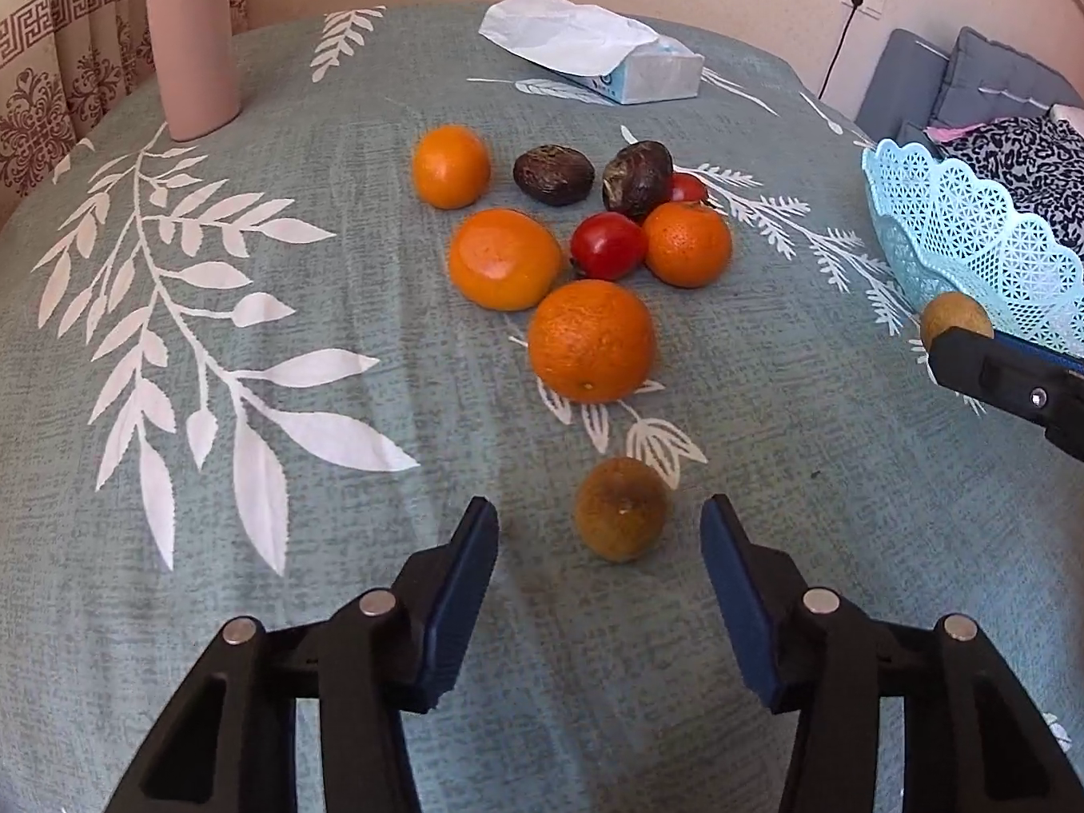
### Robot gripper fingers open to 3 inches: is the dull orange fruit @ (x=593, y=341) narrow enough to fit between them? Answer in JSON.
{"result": true}

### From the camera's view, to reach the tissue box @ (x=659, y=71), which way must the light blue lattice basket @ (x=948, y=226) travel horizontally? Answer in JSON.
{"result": "left"}

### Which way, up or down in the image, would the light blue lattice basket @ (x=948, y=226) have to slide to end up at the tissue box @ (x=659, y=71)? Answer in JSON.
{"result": "up"}

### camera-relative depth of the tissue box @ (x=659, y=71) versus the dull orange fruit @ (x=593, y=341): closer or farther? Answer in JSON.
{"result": "farther"}

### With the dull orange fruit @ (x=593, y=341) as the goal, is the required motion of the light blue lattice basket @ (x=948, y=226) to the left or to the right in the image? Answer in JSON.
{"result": "left"}

